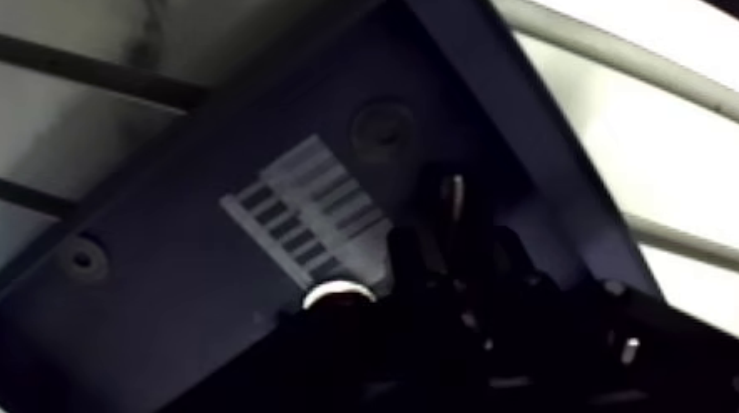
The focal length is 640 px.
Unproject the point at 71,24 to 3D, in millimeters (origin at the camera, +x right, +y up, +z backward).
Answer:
(-81, 49, -157)

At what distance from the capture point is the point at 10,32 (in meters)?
0.157

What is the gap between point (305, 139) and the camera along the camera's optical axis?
0.170 m

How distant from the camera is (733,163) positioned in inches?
7.24

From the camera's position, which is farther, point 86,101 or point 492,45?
point 86,101

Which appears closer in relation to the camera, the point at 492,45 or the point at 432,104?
the point at 492,45

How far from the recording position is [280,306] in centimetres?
20.2

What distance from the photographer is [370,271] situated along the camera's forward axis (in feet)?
0.636

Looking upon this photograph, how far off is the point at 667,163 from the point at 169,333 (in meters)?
0.172

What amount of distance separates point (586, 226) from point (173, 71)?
11.7cm

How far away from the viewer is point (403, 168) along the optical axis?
0.575 ft

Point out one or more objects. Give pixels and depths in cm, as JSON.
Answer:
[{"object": "white label", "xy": [306, 211], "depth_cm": 18.2}]

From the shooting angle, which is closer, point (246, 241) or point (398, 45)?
point (398, 45)

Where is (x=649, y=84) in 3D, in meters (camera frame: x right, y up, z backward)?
(0.081, 0.034, -0.171)

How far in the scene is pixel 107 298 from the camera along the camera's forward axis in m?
0.200

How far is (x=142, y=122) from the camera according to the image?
0.174 m

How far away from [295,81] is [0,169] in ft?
0.338

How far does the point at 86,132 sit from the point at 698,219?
19.6 cm
